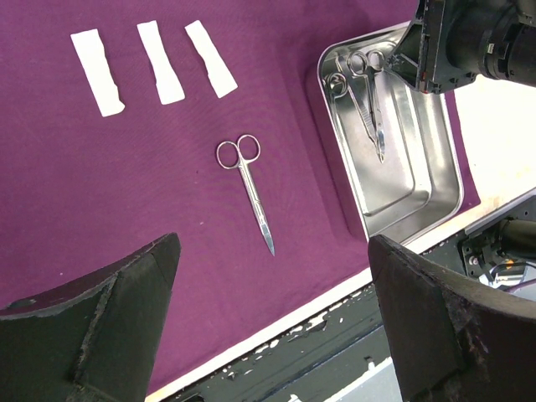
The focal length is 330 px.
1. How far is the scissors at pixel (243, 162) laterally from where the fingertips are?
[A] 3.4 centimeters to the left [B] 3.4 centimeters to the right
A
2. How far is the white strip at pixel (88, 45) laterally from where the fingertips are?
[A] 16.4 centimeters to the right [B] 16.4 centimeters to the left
B
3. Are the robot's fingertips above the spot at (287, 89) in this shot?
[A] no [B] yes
A
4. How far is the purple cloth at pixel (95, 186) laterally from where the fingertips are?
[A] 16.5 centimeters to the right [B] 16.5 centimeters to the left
B
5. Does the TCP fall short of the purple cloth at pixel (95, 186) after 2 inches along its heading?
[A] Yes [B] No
A
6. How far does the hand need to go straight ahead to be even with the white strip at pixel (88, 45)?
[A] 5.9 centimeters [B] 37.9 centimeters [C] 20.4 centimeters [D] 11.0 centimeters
C
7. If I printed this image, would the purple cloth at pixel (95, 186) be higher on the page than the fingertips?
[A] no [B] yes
B
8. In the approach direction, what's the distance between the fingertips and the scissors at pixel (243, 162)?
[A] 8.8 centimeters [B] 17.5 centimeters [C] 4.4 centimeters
B
